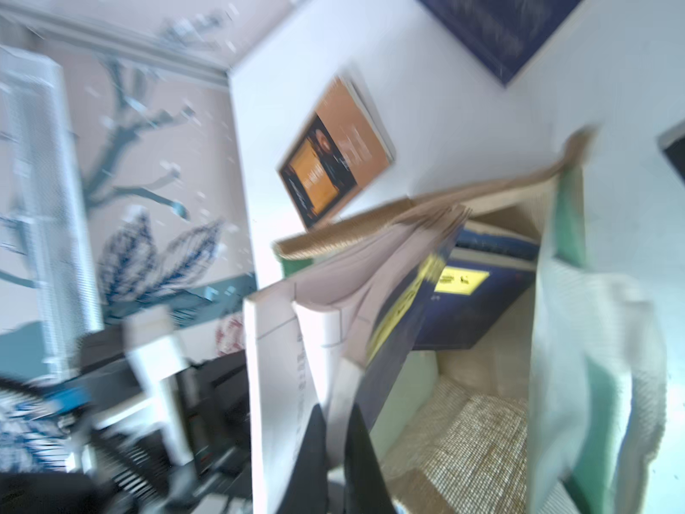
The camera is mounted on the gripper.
Give the depth of the spot at [600, 214] relative to the camera. (in mm)
Approximately 281 mm.

Taking depth into account, what's the distance between the spot at [600, 214] and the spot at [424, 66], in mm?
Approximately 253 mm.

Am I right that the spot at [655, 264] is closer to the camera than the spot at [135, 219], or not? (Y/N)
Y.

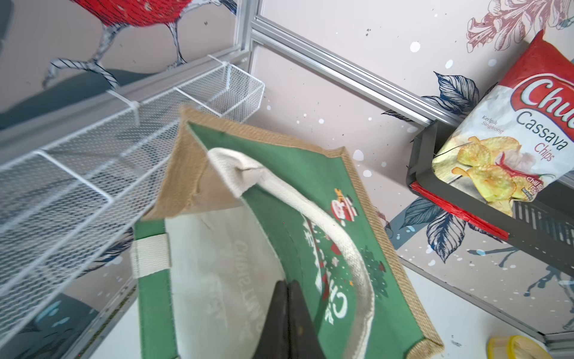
Give the depth of the spot at [431, 78] relative to the camera. (in mm)
Approximately 395 mm.

Taking depth into account, what's the distance between the spot at [170, 17] and the spot at [115, 247], in mm?
Approximately 383 mm.

Am I right that the spot at [170, 17] is closer to the camera than the spot at [115, 247], or not? (Y/N)
Y.

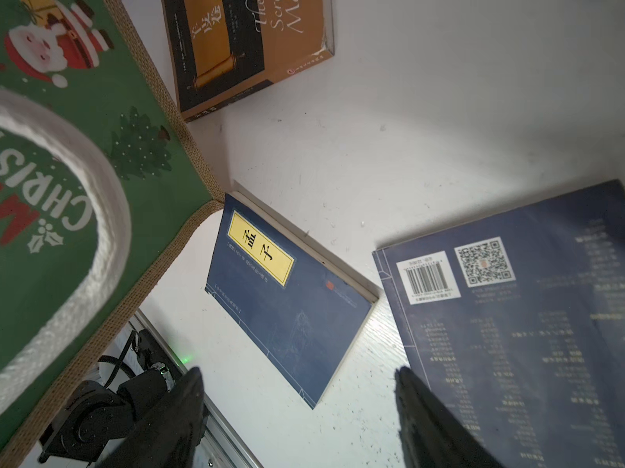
Give the depth of the spot at [248, 294] relative to the camera. (in mm)
Approximately 288 mm.

Taking depth into account, what's the distance between the spot at [159, 449] and the spot at [232, 128], in mm?
Approximately 277 mm.

Am I right that the spot at [159, 449] is closer to the camera than the spot at [610, 260], or not? (Y/N)
Y.

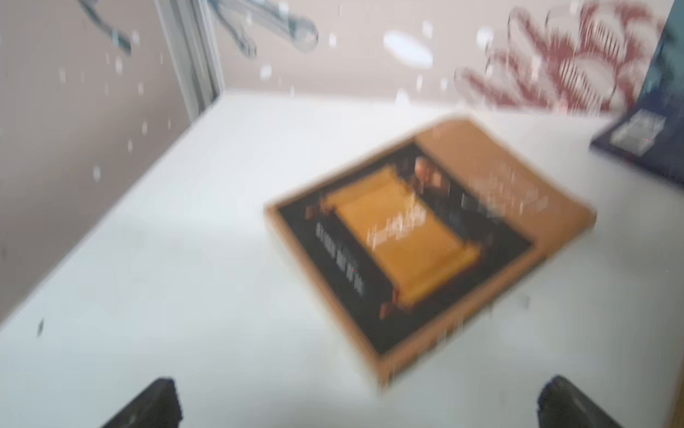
Give the depth of the spot at [605, 302] relative to the camera. (in mm)
Approximately 233 mm.

Taking depth into account, what's the distance between the spot at [605, 302] and the spot at [461, 396], in mm?
Approximately 117 mm.

Am I right that the spot at [461, 396] is closer to the camera than the spot at [219, 201], or not? (Y/N)
Y.

